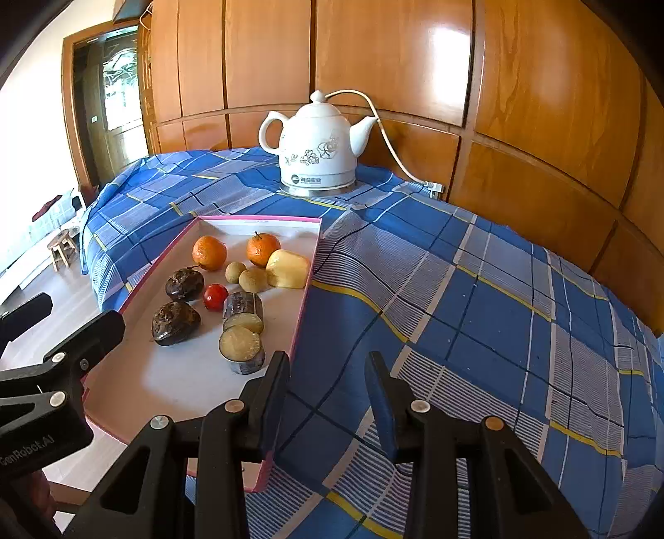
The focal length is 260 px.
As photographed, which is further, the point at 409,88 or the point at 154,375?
the point at 409,88

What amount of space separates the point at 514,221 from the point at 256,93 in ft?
2.568

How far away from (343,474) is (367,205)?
39.0cm

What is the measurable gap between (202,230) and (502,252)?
0.480 meters

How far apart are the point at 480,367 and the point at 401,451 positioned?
19.4cm

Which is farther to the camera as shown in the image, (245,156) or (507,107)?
(245,156)

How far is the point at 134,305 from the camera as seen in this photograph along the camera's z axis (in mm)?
220

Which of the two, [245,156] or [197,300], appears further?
[245,156]

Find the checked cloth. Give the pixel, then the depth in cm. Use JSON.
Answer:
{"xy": [477, 315], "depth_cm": 25.5}

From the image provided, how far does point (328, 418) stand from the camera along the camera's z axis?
17.3 cm

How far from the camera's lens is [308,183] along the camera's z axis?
43.2 cm

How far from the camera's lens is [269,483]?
136 mm

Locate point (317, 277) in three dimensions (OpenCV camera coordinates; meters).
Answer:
(-0.010, -0.013, 0.283)

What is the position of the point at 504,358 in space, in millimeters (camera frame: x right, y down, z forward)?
(187, 73, 214)

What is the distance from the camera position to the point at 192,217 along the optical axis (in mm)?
376

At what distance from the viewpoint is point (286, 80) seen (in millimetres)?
515

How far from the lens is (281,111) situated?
1.950 ft

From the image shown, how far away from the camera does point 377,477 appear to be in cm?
13.8
